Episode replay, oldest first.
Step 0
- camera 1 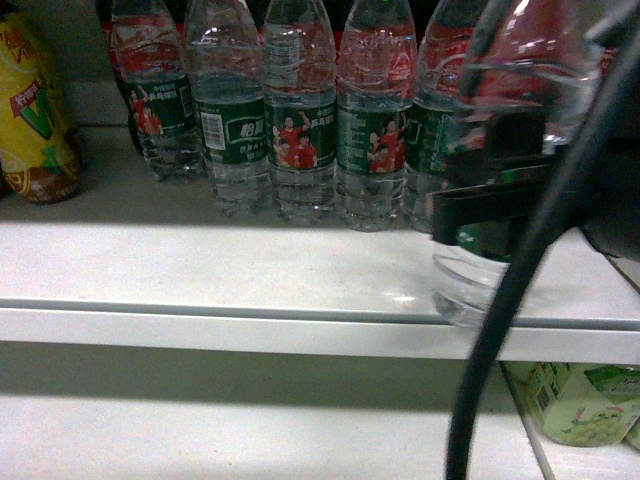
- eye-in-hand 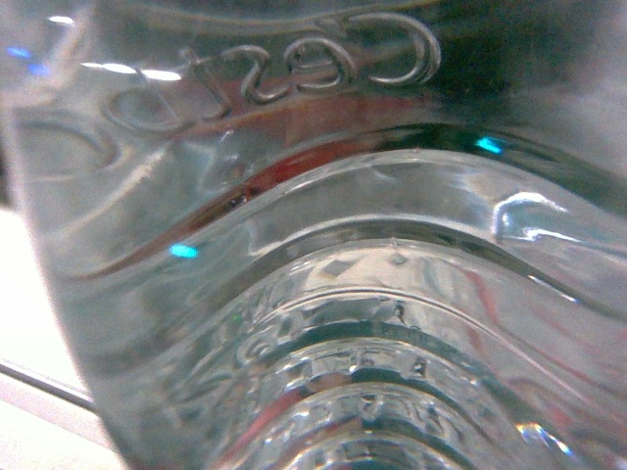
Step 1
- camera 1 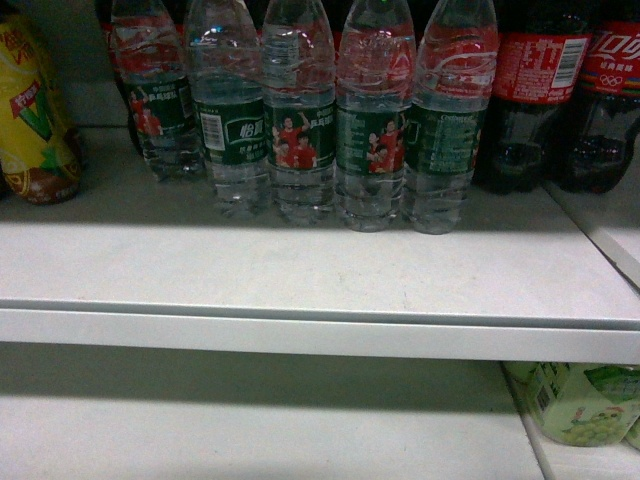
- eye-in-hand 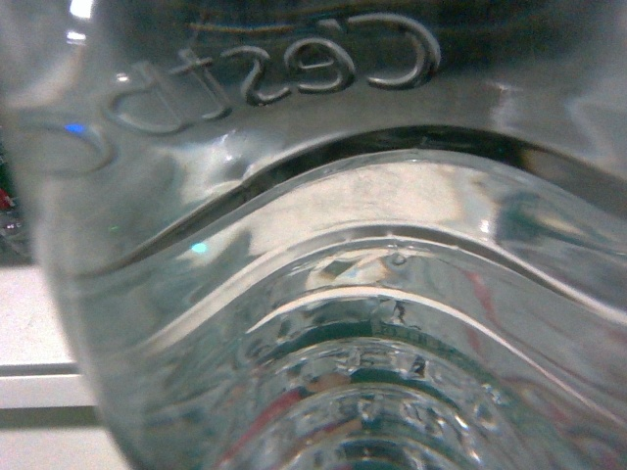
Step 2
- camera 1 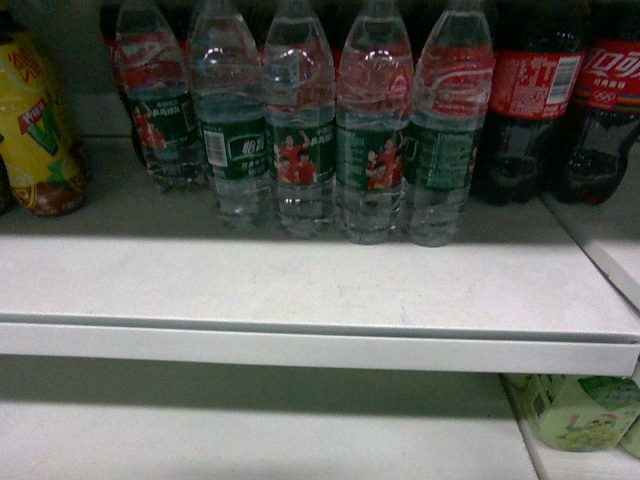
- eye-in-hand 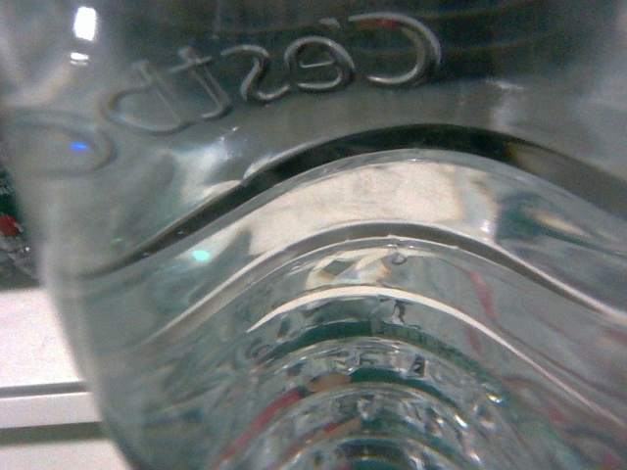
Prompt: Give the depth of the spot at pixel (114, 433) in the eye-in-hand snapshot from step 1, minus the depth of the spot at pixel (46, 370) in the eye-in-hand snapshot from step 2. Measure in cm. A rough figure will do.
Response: -10

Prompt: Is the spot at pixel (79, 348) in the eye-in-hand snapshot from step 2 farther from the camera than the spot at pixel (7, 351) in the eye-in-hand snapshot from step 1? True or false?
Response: False

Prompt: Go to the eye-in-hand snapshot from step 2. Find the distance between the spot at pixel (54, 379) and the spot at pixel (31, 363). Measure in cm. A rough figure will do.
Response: 3

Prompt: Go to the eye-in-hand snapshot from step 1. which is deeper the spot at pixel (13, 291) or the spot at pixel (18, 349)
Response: spot at pixel (13, 291)

